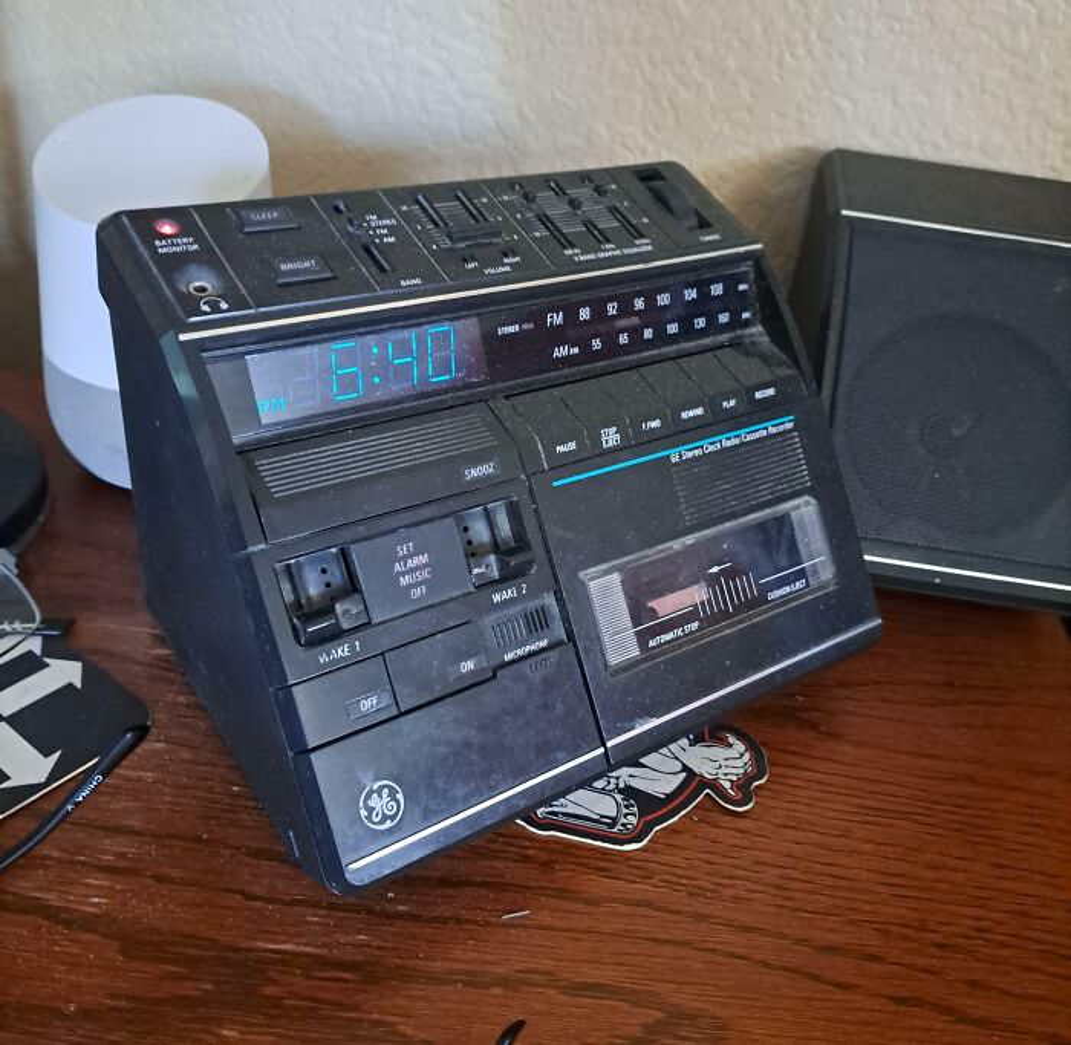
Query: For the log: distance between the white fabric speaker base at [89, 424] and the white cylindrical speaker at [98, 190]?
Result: approx. 8.9 cm
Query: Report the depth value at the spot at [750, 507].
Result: approx. 65.1 cm
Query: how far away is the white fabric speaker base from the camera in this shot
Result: approx. 71.3 cm
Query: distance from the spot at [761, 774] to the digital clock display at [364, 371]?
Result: approx. 19.4 cm
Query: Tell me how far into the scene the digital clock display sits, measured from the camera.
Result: approx. 59.5 cm
